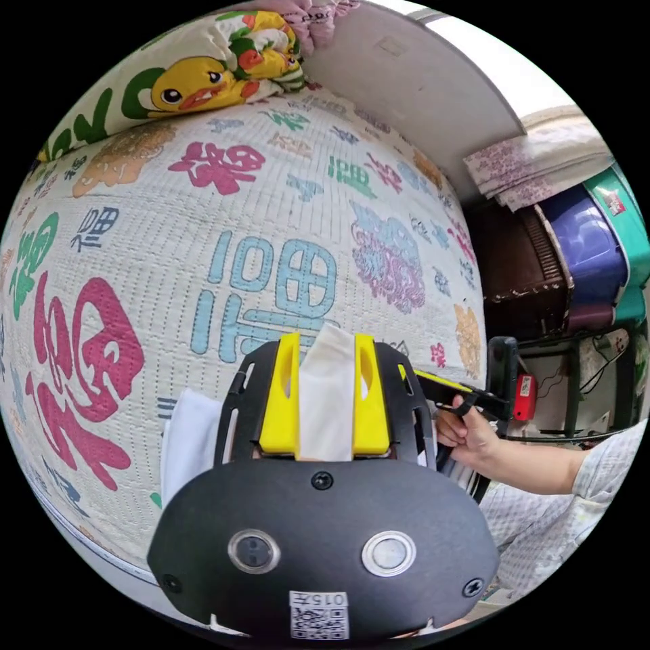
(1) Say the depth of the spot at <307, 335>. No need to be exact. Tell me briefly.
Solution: 196mm, roughly.
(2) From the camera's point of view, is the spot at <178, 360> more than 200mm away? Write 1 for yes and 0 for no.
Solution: 0
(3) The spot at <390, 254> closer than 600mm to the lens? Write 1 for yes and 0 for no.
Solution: 1
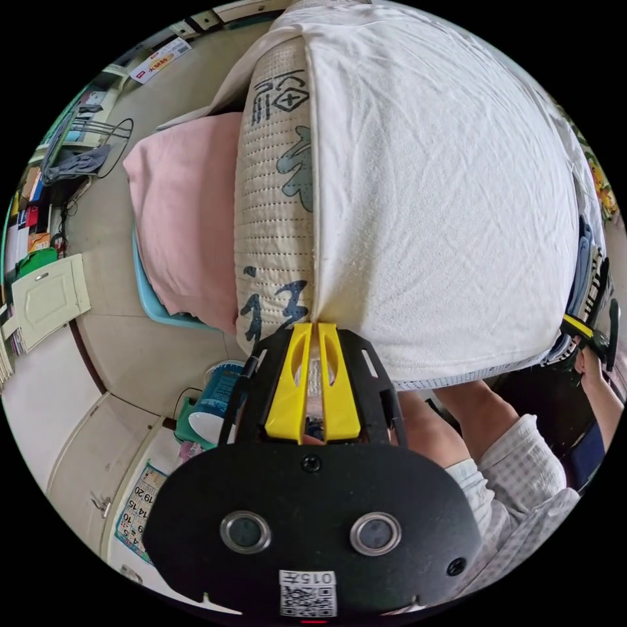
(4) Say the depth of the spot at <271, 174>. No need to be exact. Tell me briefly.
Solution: 109mm, roughly.
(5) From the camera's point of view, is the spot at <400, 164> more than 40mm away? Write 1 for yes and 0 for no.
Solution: 1
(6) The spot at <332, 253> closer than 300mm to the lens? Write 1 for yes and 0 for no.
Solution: 1
